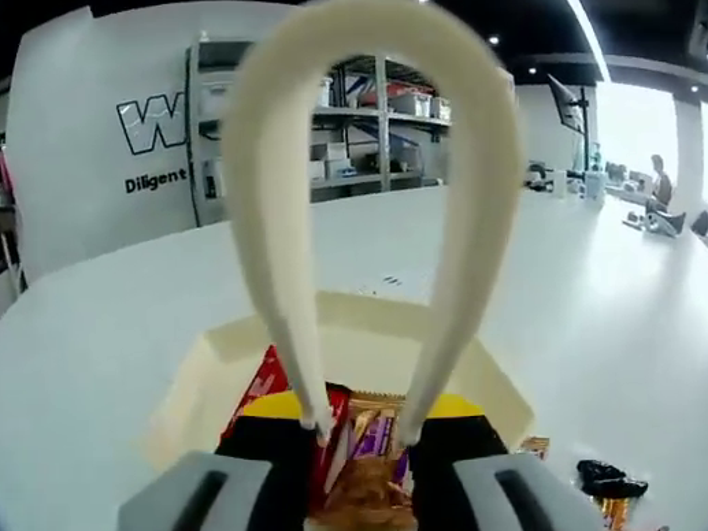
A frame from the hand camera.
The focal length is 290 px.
- Range to the cream container located at (x=367, y=320) (centimeters)? Round it. Digits only.
= 23
- Would you say the red packet located at (x=264, y=383) sits under 13 cm away from the camera? Return a boolean.
= false
- Give the depth of the purple packet located at (x=371, y=434) relative to the camera. Report lengths in centimeters. Round it. Digits only.
= 12
- Looking at this photo, what's the depth of the brown crinkled snack located at (x=360, y=493) (centimeters)? Round it. Digits only.
= 9
- Please tell me the depth of the point at (x=527, y=226) as seen from the camera. Report lengths in centimeters. Round it. Digits only.
= 54
